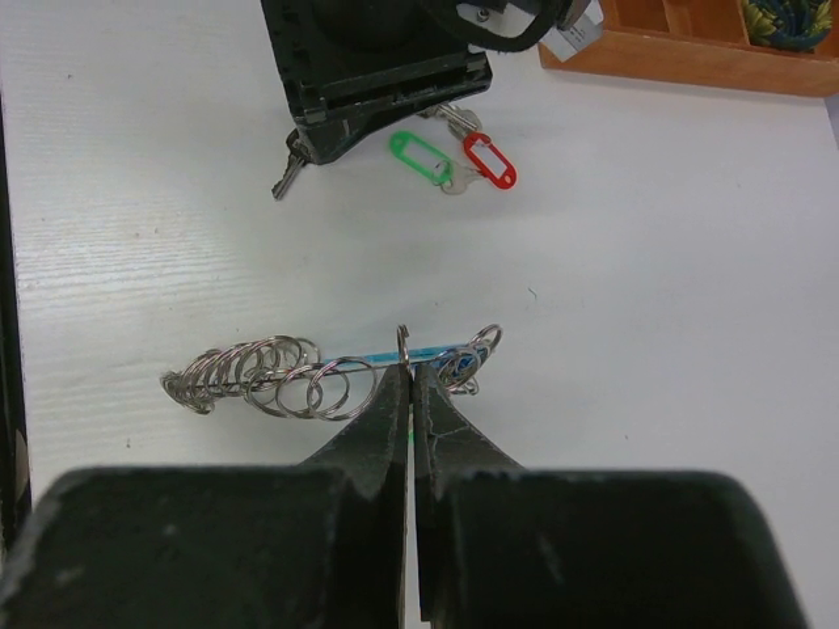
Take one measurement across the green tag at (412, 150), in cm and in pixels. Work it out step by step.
Actual size: about 4.8 cm
Endpoints: (391, 136), (450, 176)
Size in the image = sqrt((450 - 391)^2 + (176 - 136)^2) = 71 px
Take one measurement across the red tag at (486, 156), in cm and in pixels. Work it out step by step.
Actual size: about 4.8 cm
Endpoints: (468, 135), (512, 186)
Size in the image = sqrt((512 - 468)^2 + (186 - 135)^2) = 67 px
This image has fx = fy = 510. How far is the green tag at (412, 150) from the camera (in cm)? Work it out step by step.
Distance = focal length * actual size / size in the image = 510 * 4.8 / 71 = 34.5 cm
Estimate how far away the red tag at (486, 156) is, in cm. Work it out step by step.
Distance = focal length * actual size / size in the image = 510 * 4.8 / 67 = 36.5 cm
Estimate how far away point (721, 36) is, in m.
0.44
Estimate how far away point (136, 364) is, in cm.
27.4
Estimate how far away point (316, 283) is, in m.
0.31
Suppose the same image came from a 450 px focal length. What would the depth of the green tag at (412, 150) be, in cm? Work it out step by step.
Distance = focal length * actual size / size in the image = 450 * 4.8 / 71 = 30.4 cm
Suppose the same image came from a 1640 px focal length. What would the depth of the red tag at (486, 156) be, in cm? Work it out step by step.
Distance = focal length * actual size / size in the image = 1640 * 4.8 / 67 = 117.5 cm
